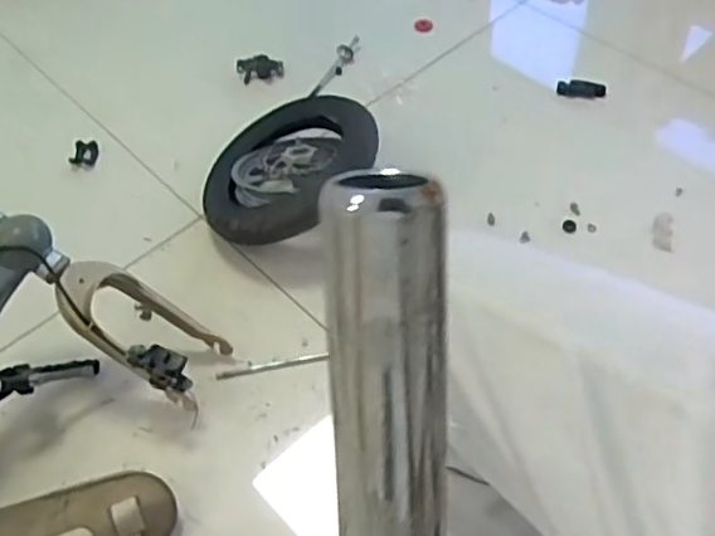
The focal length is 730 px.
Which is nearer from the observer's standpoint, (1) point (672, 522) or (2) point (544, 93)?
(1) point (672, 522)

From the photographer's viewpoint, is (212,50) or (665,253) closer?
(665,253)

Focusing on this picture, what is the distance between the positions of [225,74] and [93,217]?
0.356 m

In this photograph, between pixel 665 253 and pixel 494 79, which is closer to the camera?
pixel 665 253

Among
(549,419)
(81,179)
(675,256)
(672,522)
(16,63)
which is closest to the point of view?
(672,522)

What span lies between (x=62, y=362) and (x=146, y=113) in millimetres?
527

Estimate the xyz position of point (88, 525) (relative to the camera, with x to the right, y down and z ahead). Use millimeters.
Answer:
(-298, 286, 815)

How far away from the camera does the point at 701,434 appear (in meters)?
0.356

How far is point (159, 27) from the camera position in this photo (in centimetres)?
159.0

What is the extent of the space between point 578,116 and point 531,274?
3.060 ft

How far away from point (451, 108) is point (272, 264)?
45.5 cm

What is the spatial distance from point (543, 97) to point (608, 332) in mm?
969

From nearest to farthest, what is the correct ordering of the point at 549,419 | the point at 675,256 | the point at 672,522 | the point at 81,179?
the point at 672,522 < the point at 549,419 < the point at 675,256 < the point at 81,179

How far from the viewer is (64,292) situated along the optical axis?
2.901ft

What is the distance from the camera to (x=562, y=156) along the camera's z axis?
4.225 ft

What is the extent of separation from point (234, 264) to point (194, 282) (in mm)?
65

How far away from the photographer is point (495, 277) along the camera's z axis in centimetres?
44.1

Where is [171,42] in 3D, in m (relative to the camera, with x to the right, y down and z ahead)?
(-0.381, -0.463, 1.505)

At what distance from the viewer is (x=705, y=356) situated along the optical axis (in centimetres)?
37.9

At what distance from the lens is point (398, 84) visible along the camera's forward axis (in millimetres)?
1328

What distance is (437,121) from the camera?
1.303 m

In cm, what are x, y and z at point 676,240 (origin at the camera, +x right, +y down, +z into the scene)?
(47.0, -4.0, 108.2)

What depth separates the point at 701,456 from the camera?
35.2 centimetres
